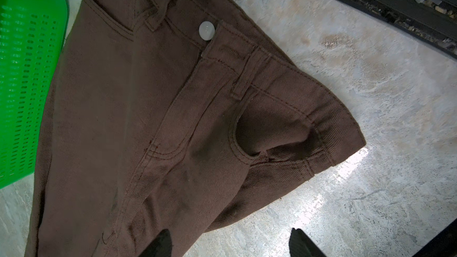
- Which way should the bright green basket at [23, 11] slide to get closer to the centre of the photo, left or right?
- right
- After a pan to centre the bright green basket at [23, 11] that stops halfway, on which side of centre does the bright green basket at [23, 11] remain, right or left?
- left
